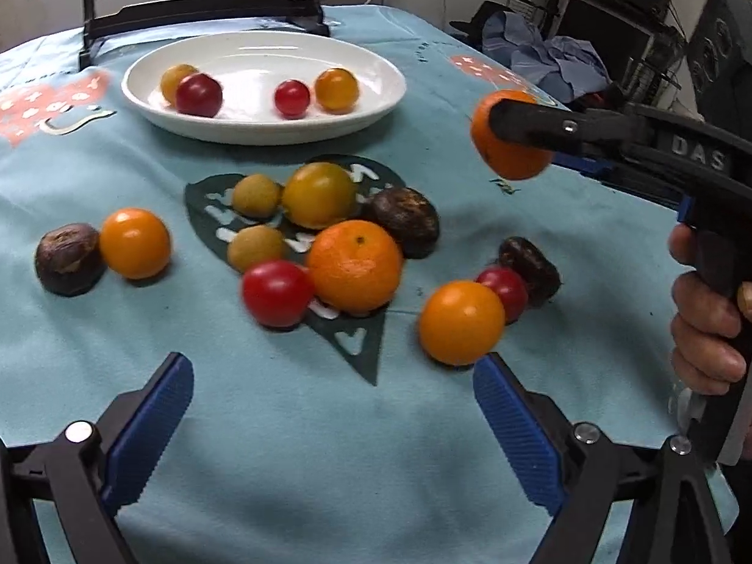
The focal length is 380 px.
- What depth does the camera see the small orange fruit at pixel (354, 261) at? Measure in centimetres.
- 16.3 cm
- What's the actual width across the small orange fruit at pixel (354, 261)? Measure in centimetres.
- 4.2 cm
- distance camera the dark brown fruit at pixel (69, 264)
Measure in centimetres.
- 14.9 cm
- When you look at this picture and think about how far things are from the camera, which would you say is nearer, the yellow-green fruit at pixel (256, 245) or the white oval plate?
- The yellow-green fruit
- distance the small orange fruit at pixel (354, 261) and the dark brown fruit at pixel (69, 264)
Measure in centimetres.
- 13.7 cm
- The yellow-green fruit at pixel (256, 245) and the white oval plate at pixel (249, 63): distance? Measure in centimetres.
- 28.9 cm
